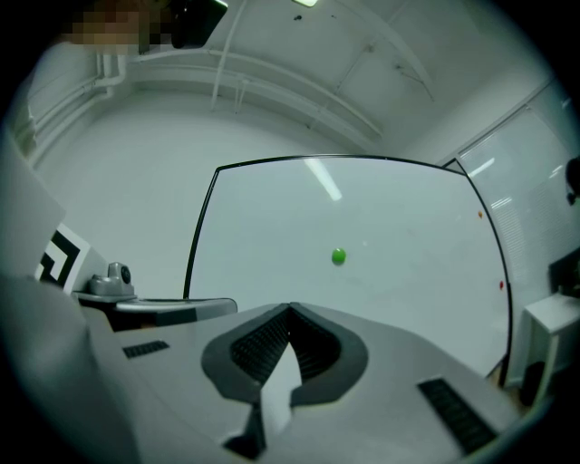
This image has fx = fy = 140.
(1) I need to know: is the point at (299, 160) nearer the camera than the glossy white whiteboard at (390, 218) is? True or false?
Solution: false
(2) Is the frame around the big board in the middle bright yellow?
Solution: No, it's black.
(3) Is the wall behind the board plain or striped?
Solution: Plain
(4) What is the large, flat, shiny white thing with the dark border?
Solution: A whiteboard.
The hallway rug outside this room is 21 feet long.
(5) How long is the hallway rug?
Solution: 21 feet.
